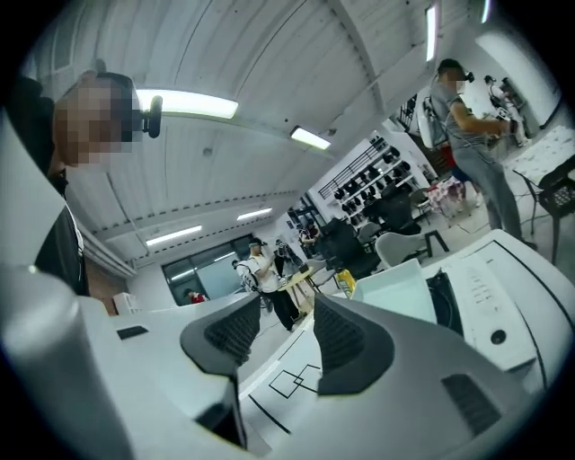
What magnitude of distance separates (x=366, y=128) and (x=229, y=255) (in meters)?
5.783

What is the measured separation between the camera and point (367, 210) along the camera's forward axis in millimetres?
2920

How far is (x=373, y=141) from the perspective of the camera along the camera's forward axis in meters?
6.617

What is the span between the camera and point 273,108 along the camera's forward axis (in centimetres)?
160.3

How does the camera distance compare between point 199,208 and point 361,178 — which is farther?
point 361,178

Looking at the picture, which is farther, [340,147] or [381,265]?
[340,147]

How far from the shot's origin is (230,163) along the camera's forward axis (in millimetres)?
2234

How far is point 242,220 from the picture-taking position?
420.8 cm

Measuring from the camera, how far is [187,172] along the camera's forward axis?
1.816 m

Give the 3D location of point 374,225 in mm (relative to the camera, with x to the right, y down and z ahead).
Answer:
(1548, -77, 2190)

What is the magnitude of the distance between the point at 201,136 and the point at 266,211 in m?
2.936

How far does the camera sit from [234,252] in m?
4.570

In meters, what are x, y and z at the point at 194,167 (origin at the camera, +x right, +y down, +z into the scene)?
(-1.489, -0.991, 1.818)

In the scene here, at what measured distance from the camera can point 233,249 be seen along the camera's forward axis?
4600 millimetres

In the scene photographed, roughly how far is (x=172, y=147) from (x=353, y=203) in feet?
13.046

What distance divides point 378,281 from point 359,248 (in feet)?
6.682

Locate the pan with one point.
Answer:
(400, 292)

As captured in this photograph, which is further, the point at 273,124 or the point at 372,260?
the point at 273,124
